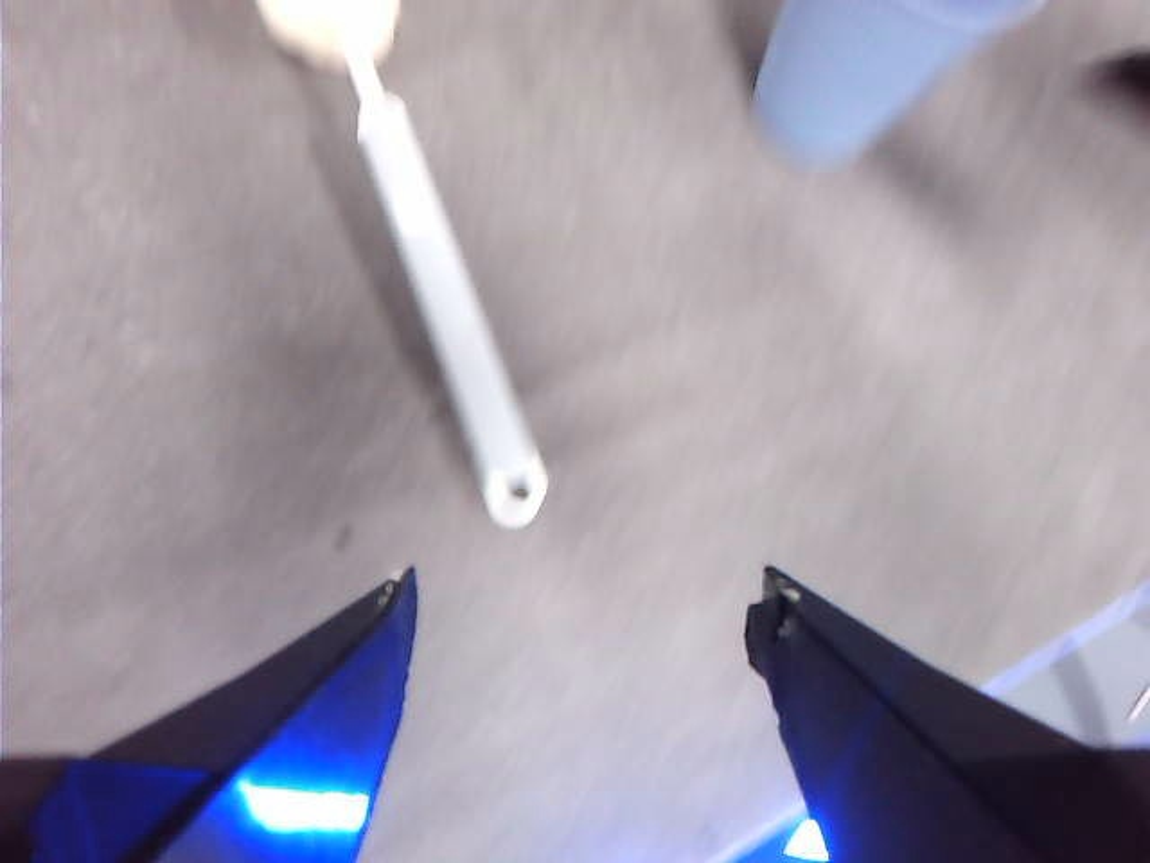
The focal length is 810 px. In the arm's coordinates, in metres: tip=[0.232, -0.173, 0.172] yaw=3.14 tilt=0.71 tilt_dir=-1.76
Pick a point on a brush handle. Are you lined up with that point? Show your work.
Brush handle: at (509, 466)
Where the gripper would land, going straight down: (516, 681)
Error right in the image ≈ -0.004 m
Error up in the image ≈ 0.075 m
Image right, in the arm's axes = (cos(yaw), sin(yaw)) = (cos(3.14), sin(3.14)) = (-1.000, 0.002)
Image up, in the arm's axes = (-sin(yaw), cos(yaw)) = (-0.002, -1.000)
Move = error right · image right + error up · image up = -0.004 · (-1.000, 0.002) + 0.075 · (-0.002, -1.000) = (0.004, -0.075) m
New position = tip + move = (0.232, -0.173) + (0.004, -0.075) = (0.236, -0.248) m
Length of the move = √(0.004² + (-0.075)²) = 0.075 m
Lined up (within 0.02 m)? 0.075 ≥ 0.02, so no
